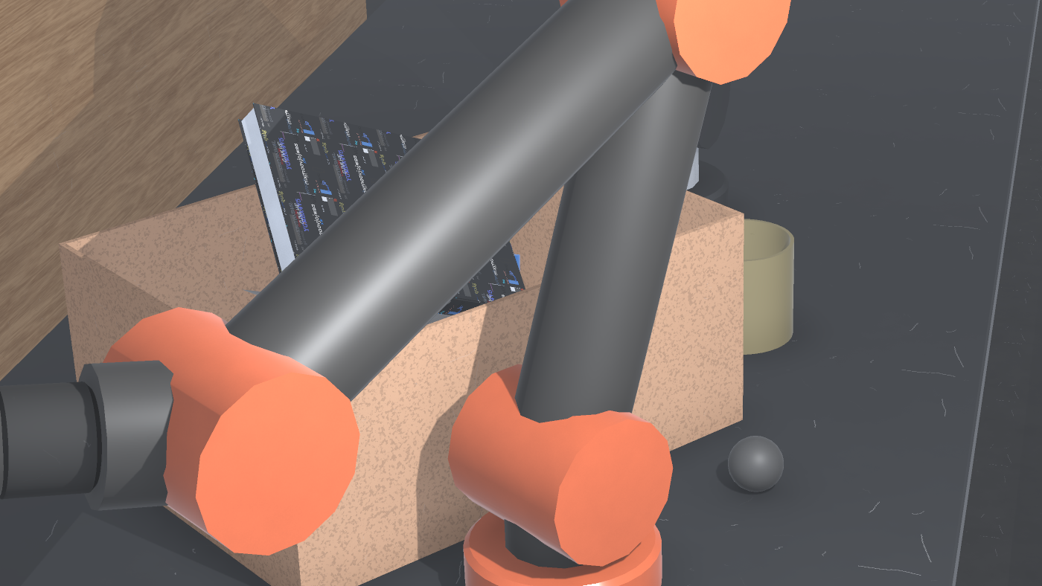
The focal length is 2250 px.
Question: How far away does the ball near (755, 463) sit from the point where this was shot?
Answer: About 1.59 m.

Question: If I'm looking through this camera, how far away is the spot at (66, 554)?
Answer: About 1.57 m.

Question: Find the distance between the spot at (958, 166) and the camera.
Answer: About 2.17 m.

Question: Is the spot at (943, 191) nearer to the point the photo was taken from than the spot at (451, 427)? True or false?
Answer: False.

